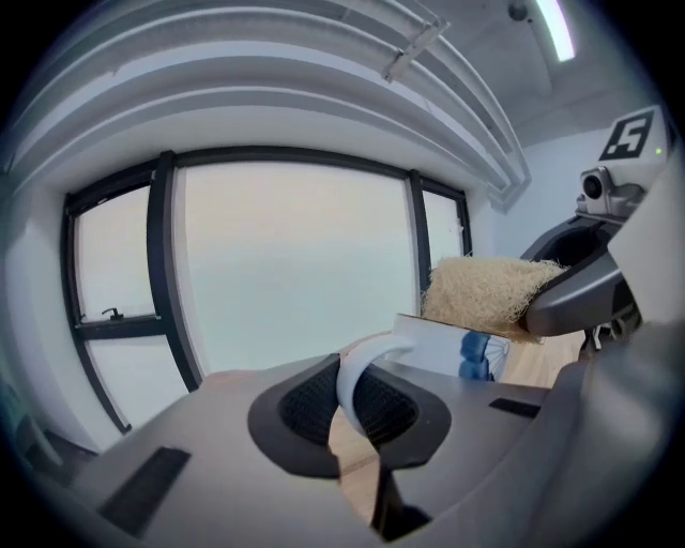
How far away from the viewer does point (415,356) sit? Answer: 9.3 cm
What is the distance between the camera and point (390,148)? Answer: 83.7 cm
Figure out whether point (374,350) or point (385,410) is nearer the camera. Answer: point (385,410)
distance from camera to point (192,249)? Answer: 65.0 cm
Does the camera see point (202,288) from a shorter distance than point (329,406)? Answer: no
